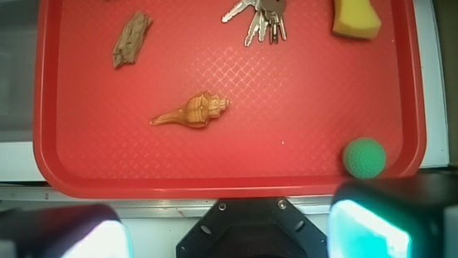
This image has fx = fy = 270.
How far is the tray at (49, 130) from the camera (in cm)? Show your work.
Real span ~ 39.8 cm
Opposite edges: (36, 61), (418, 58)
Apparent span = sqrt((418 - 36)**2 + (61 - 58)**2) = 382 px
Depth = focal length * real span / apparent span = 270 * 39.8 / 382 = 28.1 cm
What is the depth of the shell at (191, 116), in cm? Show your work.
Real span ~ 2.5 cm
Opposite edges: (185, 104), (198, 127)
Apparent span = sqrt((198 - 185)**2 + (127 - 104)**2) = 26 px
Depth = focal length * real span / apparent span = 270 * 2.5 / 26 = 26.0 cm
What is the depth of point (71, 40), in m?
0.285
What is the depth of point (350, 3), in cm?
26.6
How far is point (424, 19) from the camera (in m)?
0.297
